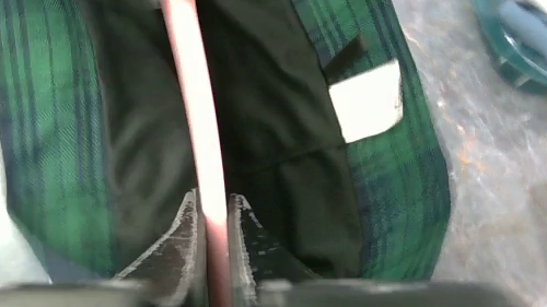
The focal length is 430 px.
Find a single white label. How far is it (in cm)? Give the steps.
Location: (368, 99)
Edge pixels: (336, 113), (400, 91)
Size in the image = sqrt((400 - 336)^2 + (113 - 91)^2) = 68 px
Physical size: about 3.3 cm
Depth = focal length * physical size / size in the image = 430 * 3.3 / 68 = 20.9 cm
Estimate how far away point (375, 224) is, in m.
0.21
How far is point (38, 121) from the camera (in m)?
0.18
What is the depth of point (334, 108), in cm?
22.4
